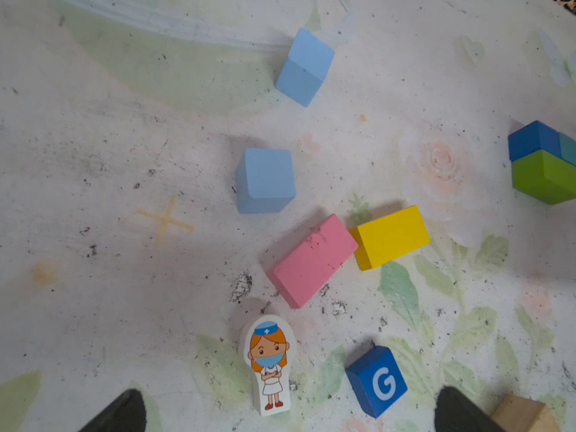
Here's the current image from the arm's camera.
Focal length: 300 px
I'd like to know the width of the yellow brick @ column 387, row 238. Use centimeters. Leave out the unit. 2.9
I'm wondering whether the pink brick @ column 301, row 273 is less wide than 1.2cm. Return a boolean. false
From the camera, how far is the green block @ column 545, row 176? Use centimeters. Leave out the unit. 28.5
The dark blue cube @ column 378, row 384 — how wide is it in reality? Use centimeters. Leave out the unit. 3.3
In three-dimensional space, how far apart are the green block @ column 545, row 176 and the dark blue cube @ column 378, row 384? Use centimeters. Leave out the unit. 25.1
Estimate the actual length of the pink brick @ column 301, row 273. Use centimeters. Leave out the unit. 6.2
